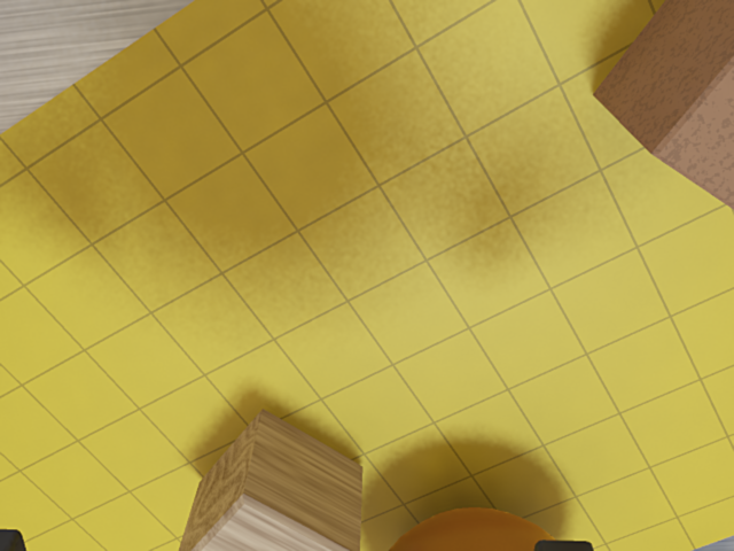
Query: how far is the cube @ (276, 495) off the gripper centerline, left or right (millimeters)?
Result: 8 mm left
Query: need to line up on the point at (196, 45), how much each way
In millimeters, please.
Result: 22 mm left, 69 mm up
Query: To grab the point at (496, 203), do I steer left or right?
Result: right
